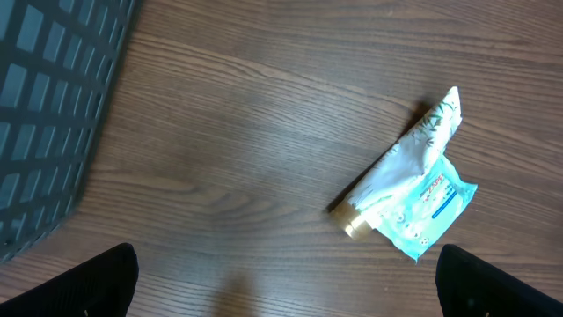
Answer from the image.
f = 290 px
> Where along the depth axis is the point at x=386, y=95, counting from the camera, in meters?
0.37 m.
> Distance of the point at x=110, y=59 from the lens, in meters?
0.30 m.
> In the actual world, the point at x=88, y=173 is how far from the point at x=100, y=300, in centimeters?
31 cm.
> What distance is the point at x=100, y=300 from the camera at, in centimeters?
8 cm.
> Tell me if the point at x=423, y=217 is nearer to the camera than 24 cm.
No.
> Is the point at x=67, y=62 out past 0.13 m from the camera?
Yes.
